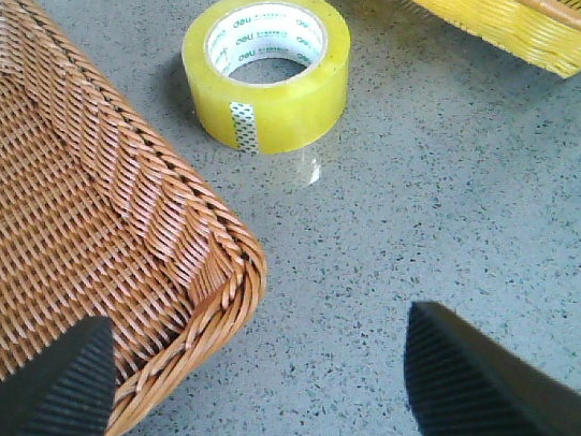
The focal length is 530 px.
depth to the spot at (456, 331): 3.8 in
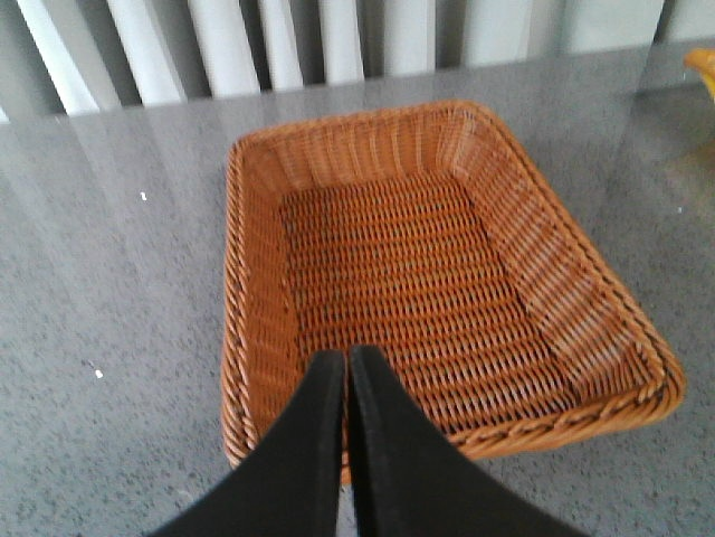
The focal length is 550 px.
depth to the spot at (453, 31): 27.2 in
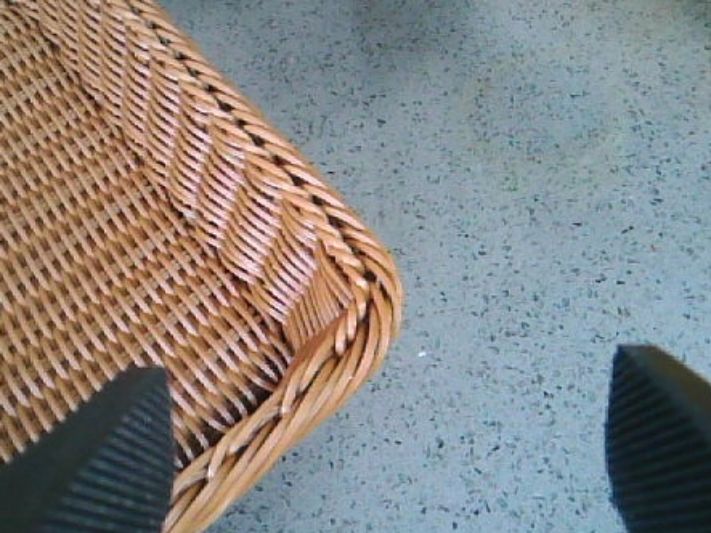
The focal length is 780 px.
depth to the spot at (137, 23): 12.1 in
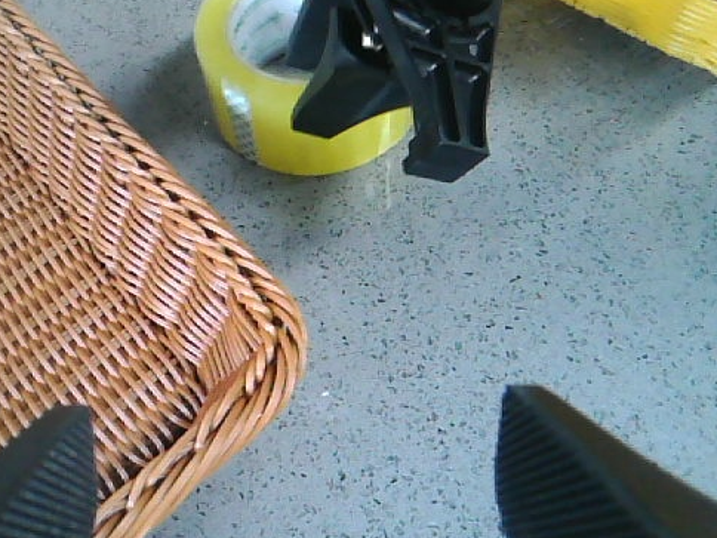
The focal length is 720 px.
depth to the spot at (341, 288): 12.8 in
